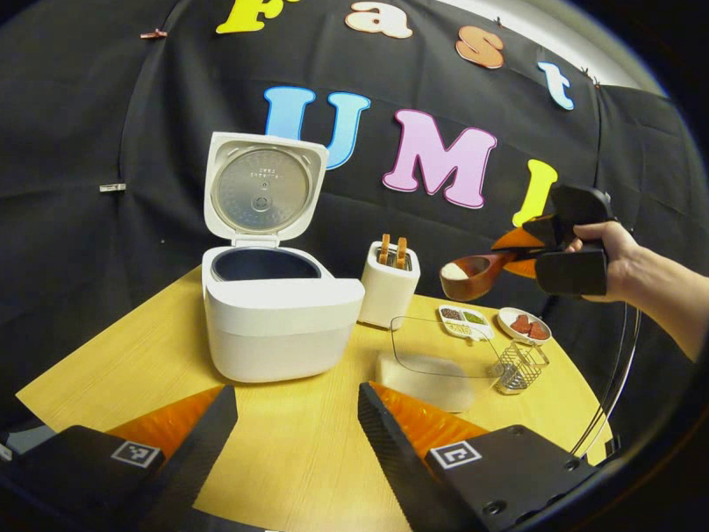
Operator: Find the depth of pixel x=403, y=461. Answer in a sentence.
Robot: Looking through the camera, pixel x=403, y=461 is about 81mm away.
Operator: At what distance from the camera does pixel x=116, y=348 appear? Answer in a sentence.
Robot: Along the camera's viewing axis, pixel x=116, y=348 is 338mm out.
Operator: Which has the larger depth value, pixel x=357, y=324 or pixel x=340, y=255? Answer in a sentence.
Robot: Out of pixel x=357, y=324 and pixel x=340, y=255, the one further from the camera is pixel x=340, y=255.
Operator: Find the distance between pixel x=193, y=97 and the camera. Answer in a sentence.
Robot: From the viewpoint of this photo, pixel x=193, y=97 is 631mm away.
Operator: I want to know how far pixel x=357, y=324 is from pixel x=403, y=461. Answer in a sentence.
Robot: The segment joining pixel x=357, y=324 and pixel x=403, y=461 has a length of 568mm.
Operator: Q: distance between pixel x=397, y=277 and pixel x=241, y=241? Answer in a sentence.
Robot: A string stretched from pixel x=397, y=277 to pixel x=241, y=241 would measure 340mm.
